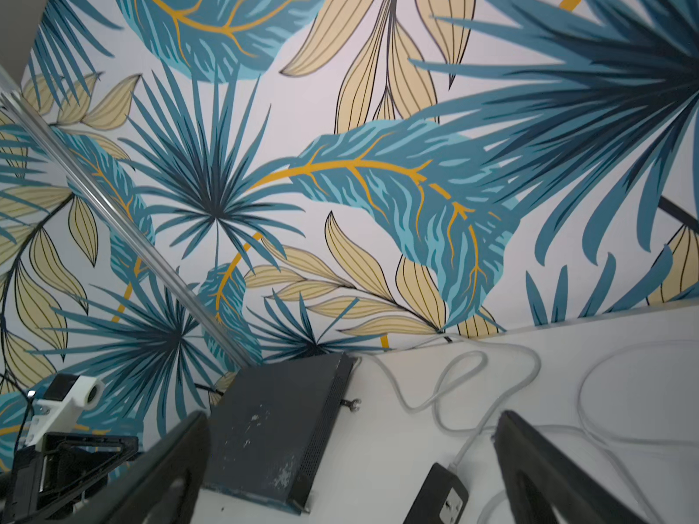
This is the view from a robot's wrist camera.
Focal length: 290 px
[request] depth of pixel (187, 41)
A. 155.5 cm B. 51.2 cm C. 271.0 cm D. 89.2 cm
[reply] B
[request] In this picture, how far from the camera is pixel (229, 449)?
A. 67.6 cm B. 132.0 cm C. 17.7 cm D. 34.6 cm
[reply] A
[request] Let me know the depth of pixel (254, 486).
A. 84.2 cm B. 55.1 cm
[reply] B
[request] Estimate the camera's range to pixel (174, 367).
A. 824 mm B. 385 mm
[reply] A
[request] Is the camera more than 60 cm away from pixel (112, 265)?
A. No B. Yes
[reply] B
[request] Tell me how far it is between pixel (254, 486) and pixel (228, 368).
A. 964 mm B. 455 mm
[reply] B
